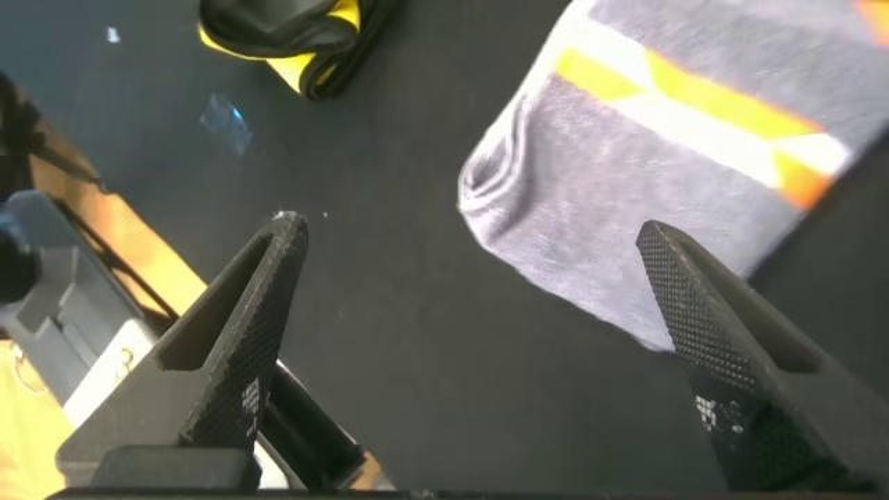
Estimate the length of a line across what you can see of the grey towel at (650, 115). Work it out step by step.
Real size ≈ 16.3 cm
Edges: (544, 44), (802, 216)
Size in pixels = √((802 − 544)² + (216 − 44)²) = 310 px
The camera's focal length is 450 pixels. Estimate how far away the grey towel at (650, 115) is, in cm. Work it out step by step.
Depth = focal length × real size / size in pixels = 450 × 16.3 / 310 = 23.7 cm
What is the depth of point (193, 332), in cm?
8.6
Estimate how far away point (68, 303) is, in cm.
48.5
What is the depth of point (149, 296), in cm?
49.5
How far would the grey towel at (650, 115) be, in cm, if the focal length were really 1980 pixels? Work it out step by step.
Depth = focal length × real size / size in pixels = 1980 × 16.3 / 310 = 104.1 cm
